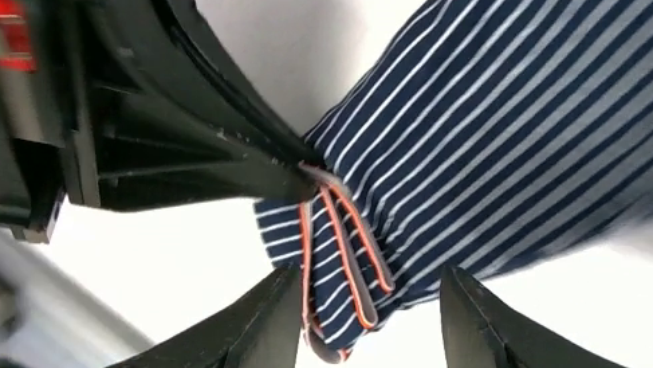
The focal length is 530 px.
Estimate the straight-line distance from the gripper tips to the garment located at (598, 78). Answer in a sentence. The distance separating the garment from the fingertips is 8.8cm.
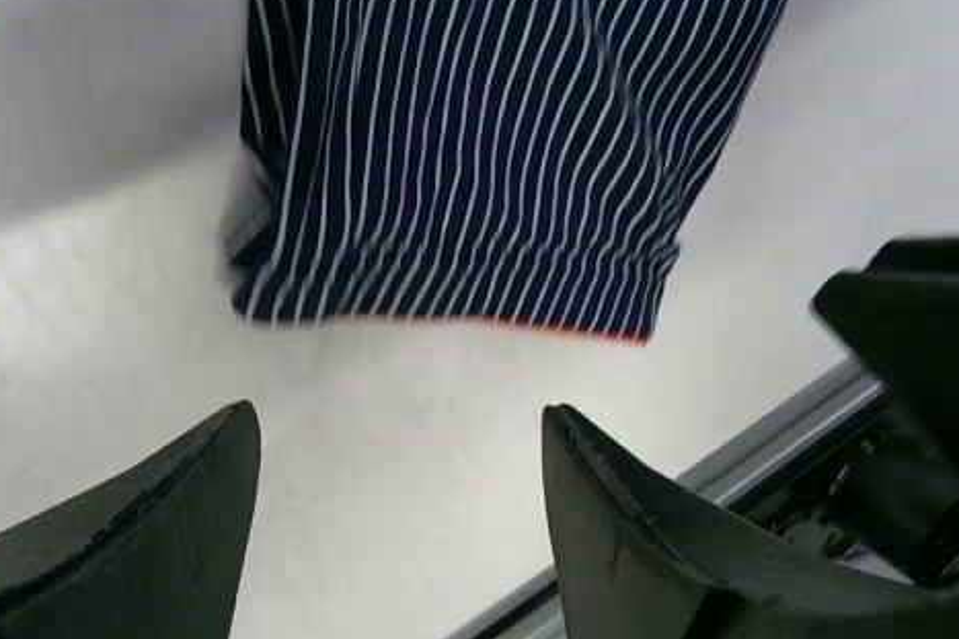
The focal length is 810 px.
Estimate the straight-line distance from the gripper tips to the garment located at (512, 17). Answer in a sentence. The distance separating the garment from the fingertips is 12.4cm.
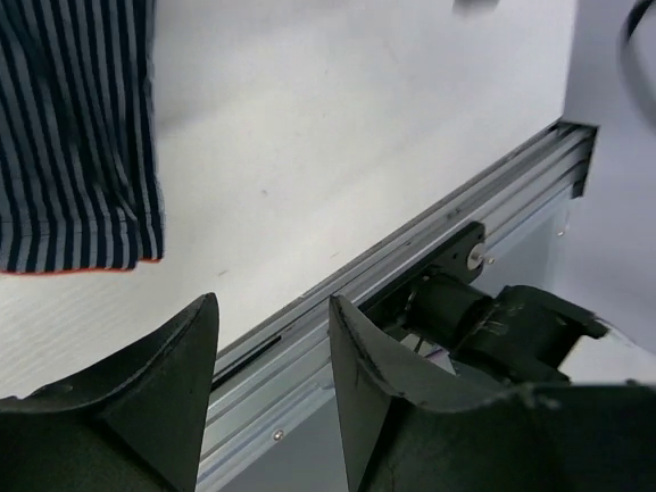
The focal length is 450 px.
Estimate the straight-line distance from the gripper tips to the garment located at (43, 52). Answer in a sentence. The distance separating the garment from the fingertips is 13.7cm.
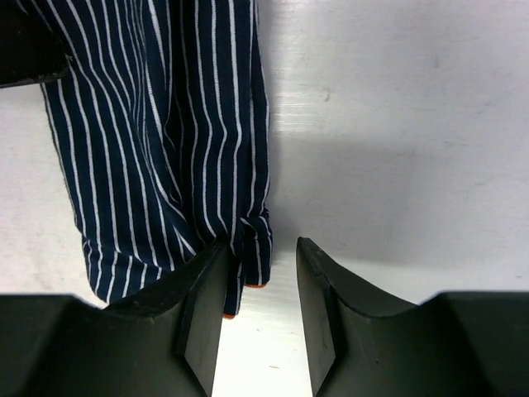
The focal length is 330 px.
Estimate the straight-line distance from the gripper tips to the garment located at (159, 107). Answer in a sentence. The distance separating the garment from the fingertips is 7.0cm.
